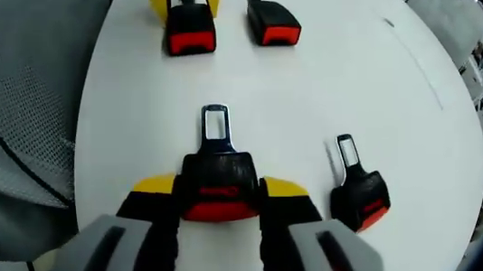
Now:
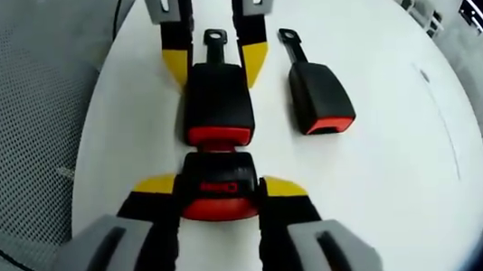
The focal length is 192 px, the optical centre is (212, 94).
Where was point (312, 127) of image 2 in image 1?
[265, 37]
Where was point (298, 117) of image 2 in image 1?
[255, 34]
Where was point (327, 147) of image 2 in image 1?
[281, 55]
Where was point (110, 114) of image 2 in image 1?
[112, 50]
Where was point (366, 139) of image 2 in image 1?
[322, 53]
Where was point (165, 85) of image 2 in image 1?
[153, 26]
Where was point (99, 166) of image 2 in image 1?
[103, 84]
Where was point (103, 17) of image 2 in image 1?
out of view
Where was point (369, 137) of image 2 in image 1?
[324, 52]
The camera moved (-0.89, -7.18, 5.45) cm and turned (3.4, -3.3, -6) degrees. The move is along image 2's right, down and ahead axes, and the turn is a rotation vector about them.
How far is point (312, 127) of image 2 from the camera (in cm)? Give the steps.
Match in image 1: (265, 37)
Lens distortion: too large to triangulate
Estimated depth ≈ 14.1 cm
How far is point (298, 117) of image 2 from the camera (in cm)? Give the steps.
Match in image 1: (255, 34)
Lens distortion: too large to triangulate
Estimated depth ≈ 16.0 cm
